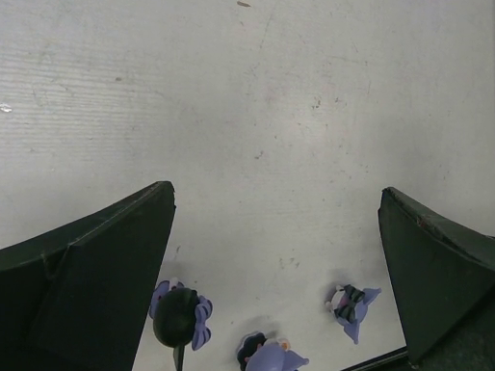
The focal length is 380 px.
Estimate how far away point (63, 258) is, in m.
0.078
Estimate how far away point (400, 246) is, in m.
0.121
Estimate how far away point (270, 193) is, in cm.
33.7
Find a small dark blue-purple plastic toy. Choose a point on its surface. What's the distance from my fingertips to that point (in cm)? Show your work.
Where the fingertips would meet: at (275, 193), depth ≈ 14.9 cm
Small dark blue-purple plastic toy: at (351, 302), depth ≈ 34.1 cm
Ahead = object depth - fingertip depth = 34.1 - 14.9 = 19.2 cm
Right of the fingertips ≈ 6.2 cm
Down from the fingertips ≈ 12.0 cm
Total distance = √(ahead² + right² + down²) = √(19.2² + 6.2² + 12.0²) = 23.5 cm
